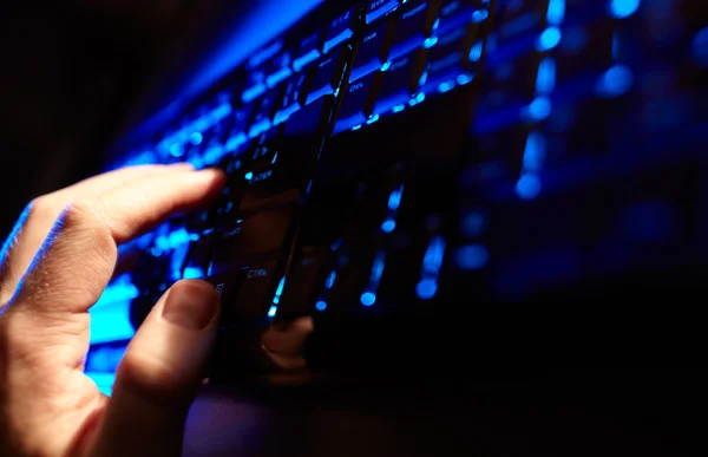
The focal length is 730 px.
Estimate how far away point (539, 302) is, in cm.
12.4
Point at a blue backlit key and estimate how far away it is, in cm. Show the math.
Pixel: (453, 59)
Edge pixels: (427, 90), (477, 26)
Size in the image = sqrt((477 - 427)^2 + (90 - 26)^2) = 81 px
Physical size: about 1.7 cm
Depth = focal length * physical size / size in the image = 730 * 1.7 / 81 = 15.3 cm
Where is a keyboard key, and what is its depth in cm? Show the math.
Pixel: (253, 239)
Edge pixels: (212, 263), (292, 215)
Size in the image = sqrt((292 - 212)^2 + (263 - 215)^2) = 93 px
Physical size: about 2.3 cm
Depth = focal length * physical size / size in the image = 730 * 2.3 / 93 = 18.1 cm
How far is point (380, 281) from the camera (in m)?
0.142
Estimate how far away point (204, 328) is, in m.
0.167
